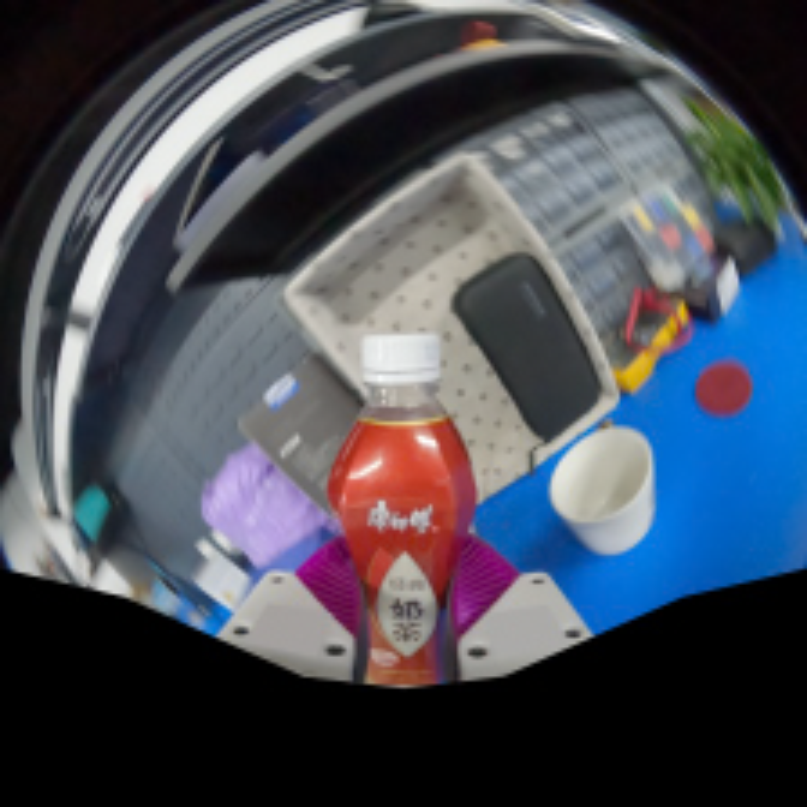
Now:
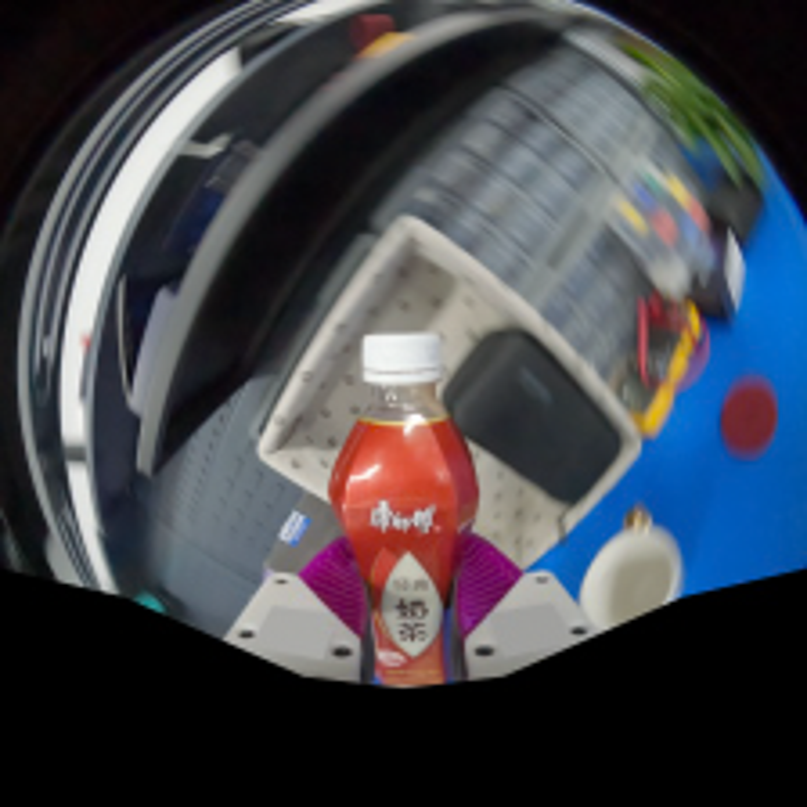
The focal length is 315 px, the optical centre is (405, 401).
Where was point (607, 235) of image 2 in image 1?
[618, 228]
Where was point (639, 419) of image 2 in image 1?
[620, 374]
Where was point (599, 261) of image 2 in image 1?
[607, 246]
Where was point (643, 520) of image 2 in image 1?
[616, 427]
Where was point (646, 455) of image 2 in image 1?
[623, 405]
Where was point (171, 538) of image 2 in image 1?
[142, 426]
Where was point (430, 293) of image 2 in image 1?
[464, 221]
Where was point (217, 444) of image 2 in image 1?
[224, 331]
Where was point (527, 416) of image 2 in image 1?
[522, 323]
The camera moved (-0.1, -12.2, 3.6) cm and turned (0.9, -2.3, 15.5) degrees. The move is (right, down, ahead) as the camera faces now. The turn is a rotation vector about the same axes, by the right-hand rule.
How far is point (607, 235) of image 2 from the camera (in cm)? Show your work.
In image 1: (618, 228)
Lens distortion: too large to triangulate
Depth ≈ 29.4 cm
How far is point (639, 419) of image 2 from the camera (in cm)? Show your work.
In image 1: (620, 374)
Lens distortion: too large to triangulate
Depth ≈ 27.9 cm
